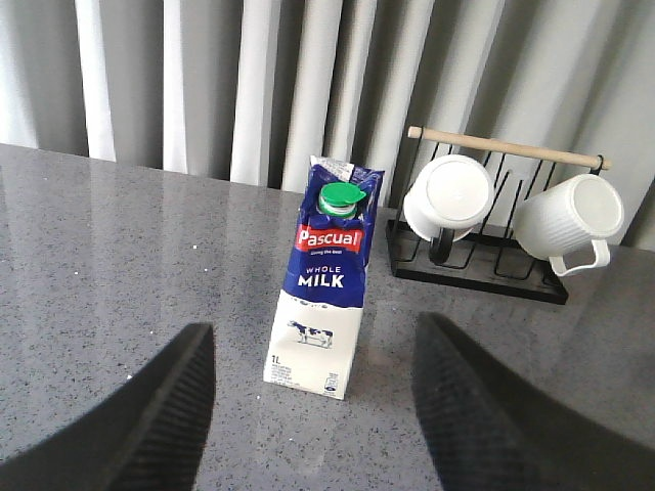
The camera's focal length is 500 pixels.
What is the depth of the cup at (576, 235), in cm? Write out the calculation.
Real size ≈ 10.2 cm
Endpoints: (552, 187), (593, 267)
Size in the image = sqrt((593 - 552)^2 + (267 - 187)^2) = 90 px
Depth = focal length * real size / size in the image = 500 * 10.2 / 90 = 56.7 cm
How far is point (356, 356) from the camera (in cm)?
51.1
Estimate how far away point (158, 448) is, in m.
0.077
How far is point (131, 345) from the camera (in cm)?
47.6
